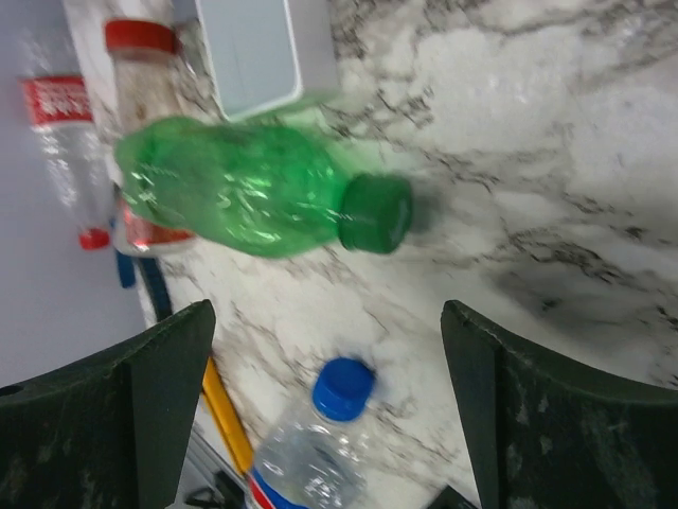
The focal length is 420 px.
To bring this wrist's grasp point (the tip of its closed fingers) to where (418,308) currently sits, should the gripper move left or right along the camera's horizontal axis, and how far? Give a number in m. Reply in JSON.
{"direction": "right", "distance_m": 0.040}

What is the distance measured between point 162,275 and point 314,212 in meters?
0.31

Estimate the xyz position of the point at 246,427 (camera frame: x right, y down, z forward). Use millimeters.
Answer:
(-88, 157, 380)

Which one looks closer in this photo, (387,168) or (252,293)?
(387,168)

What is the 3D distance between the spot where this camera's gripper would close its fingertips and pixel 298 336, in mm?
126

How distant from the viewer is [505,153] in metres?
0.14

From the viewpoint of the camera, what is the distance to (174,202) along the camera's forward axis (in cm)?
19.7

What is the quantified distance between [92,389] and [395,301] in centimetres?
13.8

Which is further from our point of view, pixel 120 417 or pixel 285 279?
pixel 285 279

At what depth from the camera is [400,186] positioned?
0.16 meters

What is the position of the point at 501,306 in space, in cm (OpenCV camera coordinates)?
(6.0, 1.9, 15.7)

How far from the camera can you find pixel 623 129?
0.11 meters

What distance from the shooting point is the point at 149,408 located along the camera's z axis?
102 mm

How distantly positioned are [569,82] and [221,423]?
1.229 ft

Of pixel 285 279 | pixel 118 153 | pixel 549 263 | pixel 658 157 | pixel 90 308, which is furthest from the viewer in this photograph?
pixel 90 308

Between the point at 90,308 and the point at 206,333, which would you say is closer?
the point at 206,333

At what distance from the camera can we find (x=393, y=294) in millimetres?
196

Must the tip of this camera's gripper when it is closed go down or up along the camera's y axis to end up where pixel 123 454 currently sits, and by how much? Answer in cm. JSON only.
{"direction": "down", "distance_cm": 2.4}

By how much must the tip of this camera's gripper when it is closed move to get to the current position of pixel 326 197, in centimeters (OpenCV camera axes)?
(0.0, -4.3, 1.5)

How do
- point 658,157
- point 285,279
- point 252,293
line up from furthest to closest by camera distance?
point 252,293 > point 285,279 > point 658,157

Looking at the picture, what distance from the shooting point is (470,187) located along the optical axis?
152 millimetres

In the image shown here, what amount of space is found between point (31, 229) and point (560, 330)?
0.54 metres

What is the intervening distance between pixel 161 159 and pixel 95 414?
0.484 feet

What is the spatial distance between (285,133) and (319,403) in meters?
0.13

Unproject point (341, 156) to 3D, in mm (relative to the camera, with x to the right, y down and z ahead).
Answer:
(0, -47, 195)

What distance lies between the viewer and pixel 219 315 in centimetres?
35.0

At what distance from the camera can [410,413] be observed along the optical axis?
8.32 inches
